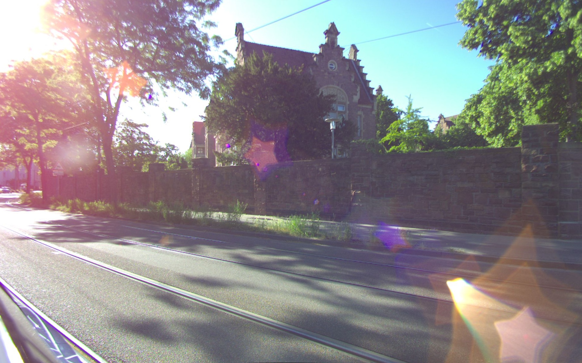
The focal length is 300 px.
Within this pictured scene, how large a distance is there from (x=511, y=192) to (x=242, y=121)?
16288mm

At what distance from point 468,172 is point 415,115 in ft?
134

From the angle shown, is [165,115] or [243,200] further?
[165,115]

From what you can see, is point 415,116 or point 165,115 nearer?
point 165,115

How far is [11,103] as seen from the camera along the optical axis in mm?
24309

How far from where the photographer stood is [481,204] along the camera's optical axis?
327 inches

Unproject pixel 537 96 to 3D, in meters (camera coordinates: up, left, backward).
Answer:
(4.11, -12.66, -15.22)

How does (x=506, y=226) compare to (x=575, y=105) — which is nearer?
(x=506, y=226)

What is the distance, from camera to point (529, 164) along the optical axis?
7586mm

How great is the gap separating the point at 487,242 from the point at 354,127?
44.8 feet

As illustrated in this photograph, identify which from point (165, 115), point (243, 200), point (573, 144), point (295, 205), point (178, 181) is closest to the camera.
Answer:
point (573, 144)

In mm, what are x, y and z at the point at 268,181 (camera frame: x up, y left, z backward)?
(-64, 800, -13195)

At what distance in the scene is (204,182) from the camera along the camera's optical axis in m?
16.1

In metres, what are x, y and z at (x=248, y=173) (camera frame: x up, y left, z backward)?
(0.33, 1.74, -13.95)

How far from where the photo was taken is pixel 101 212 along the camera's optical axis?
1555 centimetres

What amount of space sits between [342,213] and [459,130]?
68459 mm

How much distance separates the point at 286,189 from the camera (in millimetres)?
12571

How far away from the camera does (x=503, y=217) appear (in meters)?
8.00

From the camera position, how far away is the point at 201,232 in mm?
10083

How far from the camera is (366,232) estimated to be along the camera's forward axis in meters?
8.69

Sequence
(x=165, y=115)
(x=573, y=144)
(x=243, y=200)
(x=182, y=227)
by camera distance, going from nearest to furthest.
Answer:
(x=573, y=144)
(x=182, y=227)
(x=243, y=200)
(x=165, y=115)

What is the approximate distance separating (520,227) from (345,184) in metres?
5.09

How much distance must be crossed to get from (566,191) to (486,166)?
174cm
